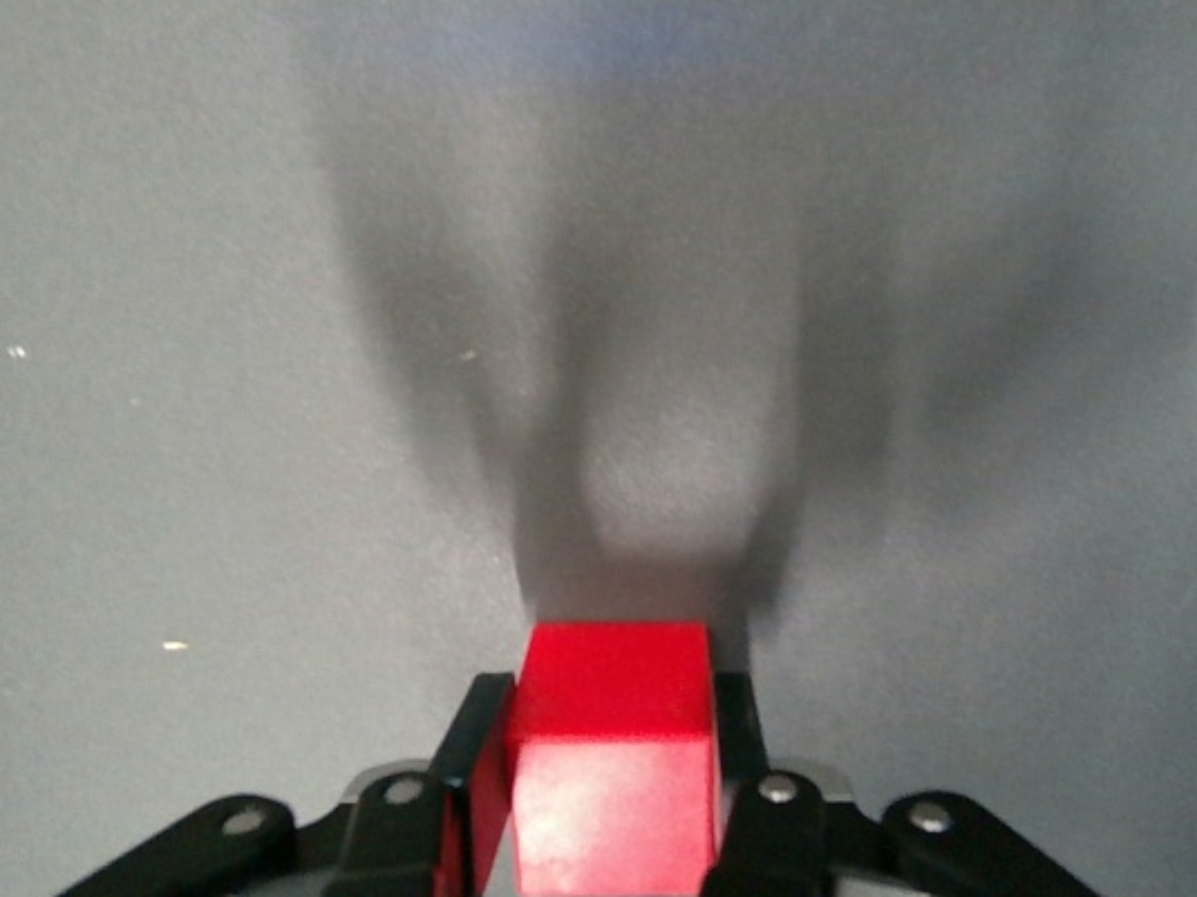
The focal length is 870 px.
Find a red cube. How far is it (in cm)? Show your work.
Pixel: (611, 719)
Opposite edges: (611, 622), (615, 895)
Size in the image = sqrt((615 - 611)^2 + (895 - 622)^2) = 273 px
True size: about 4.6 cm
Depth = focal length * true size / size in the image = 870 * 4.6 / 273 = 14.7 cm
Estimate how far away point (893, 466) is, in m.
0.152
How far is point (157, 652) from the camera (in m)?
0.174
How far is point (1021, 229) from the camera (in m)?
0.135
